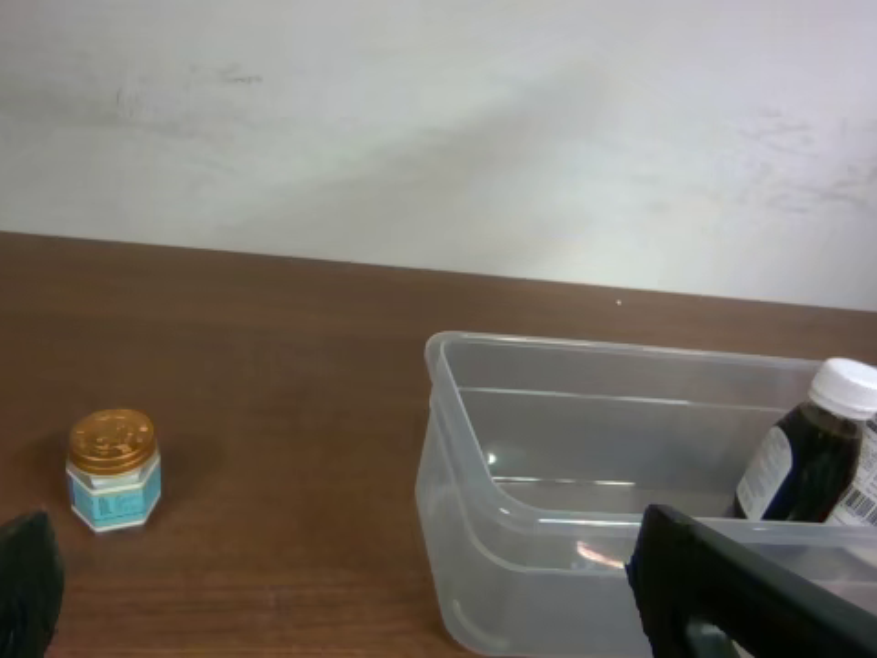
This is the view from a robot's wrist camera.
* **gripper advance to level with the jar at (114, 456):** 150 mm.
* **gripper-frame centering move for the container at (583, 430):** Right by 136 mm; down by 134 mm.
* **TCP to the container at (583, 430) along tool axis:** 218 mm.
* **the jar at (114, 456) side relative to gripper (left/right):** Left.
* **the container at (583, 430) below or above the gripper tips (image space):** Above.
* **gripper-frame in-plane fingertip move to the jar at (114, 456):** Left by 111 mm; down by 101 mm.
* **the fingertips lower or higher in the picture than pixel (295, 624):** Higher.
